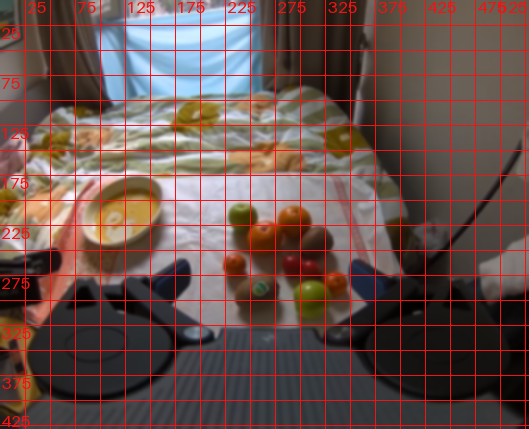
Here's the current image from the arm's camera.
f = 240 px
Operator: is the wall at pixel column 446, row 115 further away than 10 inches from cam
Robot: Yes.
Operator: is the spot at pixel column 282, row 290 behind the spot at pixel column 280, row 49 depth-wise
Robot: No.
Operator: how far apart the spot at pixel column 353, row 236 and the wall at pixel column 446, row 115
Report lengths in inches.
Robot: 26.4
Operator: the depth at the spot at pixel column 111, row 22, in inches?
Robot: 41.8
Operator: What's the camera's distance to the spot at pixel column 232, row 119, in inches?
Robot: 40.3
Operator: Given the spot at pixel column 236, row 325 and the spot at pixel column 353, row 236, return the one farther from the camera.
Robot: spot at pixel column 353, row 236
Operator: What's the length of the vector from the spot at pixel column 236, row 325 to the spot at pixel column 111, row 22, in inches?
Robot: 74.0
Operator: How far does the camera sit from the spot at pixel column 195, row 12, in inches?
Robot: 45.8
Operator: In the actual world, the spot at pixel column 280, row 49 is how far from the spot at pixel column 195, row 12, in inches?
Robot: 25.4
